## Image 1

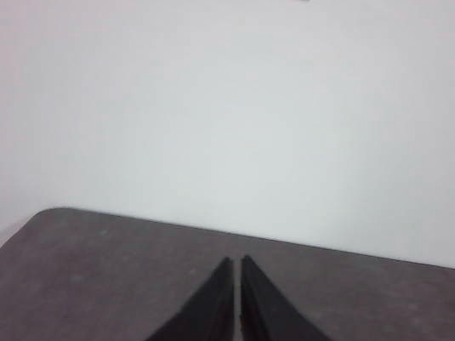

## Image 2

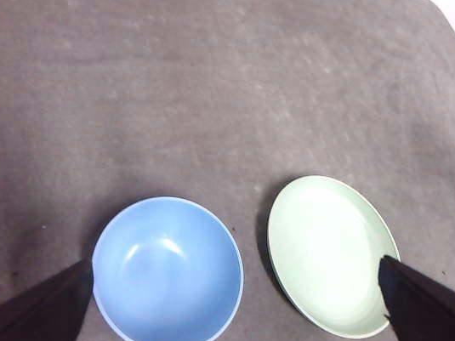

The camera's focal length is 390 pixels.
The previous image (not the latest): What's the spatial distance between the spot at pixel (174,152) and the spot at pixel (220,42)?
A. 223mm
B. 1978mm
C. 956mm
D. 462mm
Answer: A.
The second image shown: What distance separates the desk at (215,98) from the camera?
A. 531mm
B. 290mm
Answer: A.
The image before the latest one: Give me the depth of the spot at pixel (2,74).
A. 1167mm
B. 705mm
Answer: B.
